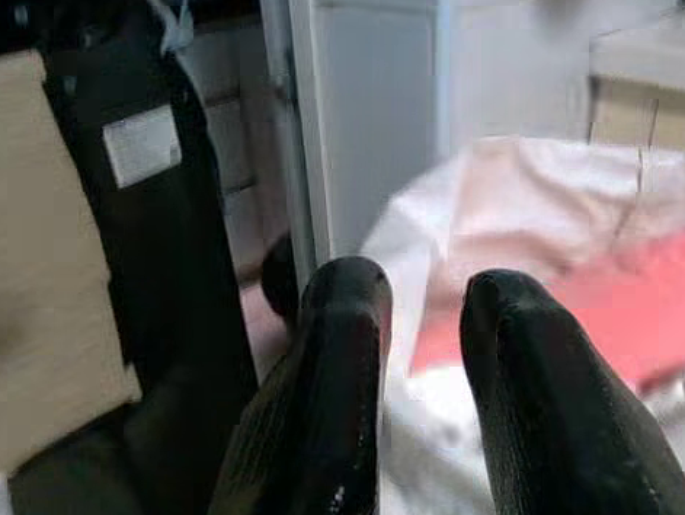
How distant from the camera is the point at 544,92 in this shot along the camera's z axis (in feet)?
1.694

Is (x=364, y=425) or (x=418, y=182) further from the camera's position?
(x=418, y=182)

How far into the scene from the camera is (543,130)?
54.0 centimetres

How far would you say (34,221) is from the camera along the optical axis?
0.445 metres

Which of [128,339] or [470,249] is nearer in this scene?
[470,249]

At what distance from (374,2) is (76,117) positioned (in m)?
0.240

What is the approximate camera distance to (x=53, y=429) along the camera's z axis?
19.74 inches

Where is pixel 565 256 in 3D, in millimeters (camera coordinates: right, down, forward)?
(186, 0, 480)

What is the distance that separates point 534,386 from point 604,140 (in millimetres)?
605

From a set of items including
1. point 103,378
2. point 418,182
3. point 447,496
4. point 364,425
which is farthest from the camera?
point 103,378

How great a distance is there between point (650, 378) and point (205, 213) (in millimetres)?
405

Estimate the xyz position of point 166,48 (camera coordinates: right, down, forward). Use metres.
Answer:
(-0.148, -0.175, 0.492)

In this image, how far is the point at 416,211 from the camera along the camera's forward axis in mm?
389

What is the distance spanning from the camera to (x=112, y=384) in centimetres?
53.3

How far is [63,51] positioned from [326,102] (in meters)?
0.208

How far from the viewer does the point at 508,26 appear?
1.442ft

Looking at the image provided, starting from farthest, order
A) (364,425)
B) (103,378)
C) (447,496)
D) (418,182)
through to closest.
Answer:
(103,378) → (418,182) → (447,496) → (364,425)

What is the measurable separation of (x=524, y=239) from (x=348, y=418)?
0.441 metres

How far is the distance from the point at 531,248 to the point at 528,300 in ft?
1.384

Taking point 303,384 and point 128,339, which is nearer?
point 303,384

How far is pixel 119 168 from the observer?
485mm

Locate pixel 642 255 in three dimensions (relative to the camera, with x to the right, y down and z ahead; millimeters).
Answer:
(239, -2, 452)

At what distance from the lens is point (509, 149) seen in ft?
1.471
